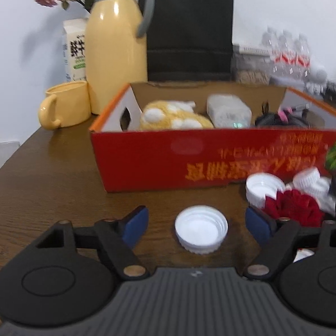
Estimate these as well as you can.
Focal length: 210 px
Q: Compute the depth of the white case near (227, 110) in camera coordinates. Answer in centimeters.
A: Around 33.6 centimeters.
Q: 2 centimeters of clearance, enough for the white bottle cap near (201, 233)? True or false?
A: False.
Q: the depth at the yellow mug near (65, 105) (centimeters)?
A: I'd say 34.3 centimeters.
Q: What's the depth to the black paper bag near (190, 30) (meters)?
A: About 0.478 meters.
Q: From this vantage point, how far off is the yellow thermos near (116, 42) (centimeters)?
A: That's 34.2 centimeters.
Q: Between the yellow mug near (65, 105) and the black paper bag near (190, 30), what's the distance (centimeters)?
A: I get 35.5 centimeters.
